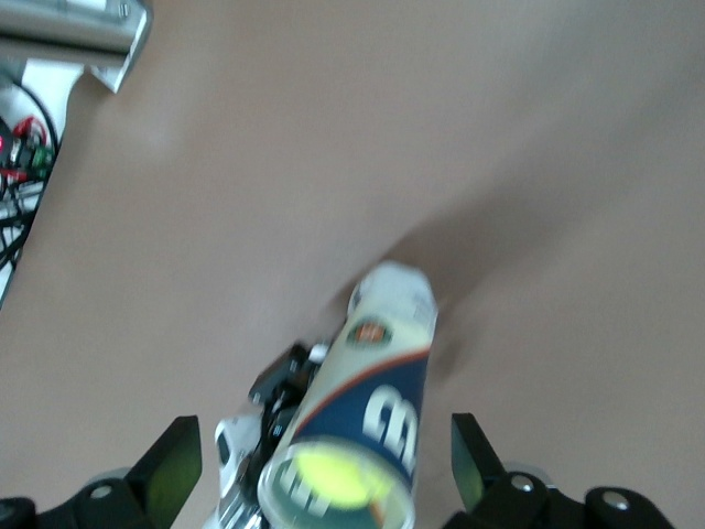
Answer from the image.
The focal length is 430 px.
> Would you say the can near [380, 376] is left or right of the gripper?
Right
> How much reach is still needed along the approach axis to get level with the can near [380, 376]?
88 millimeters
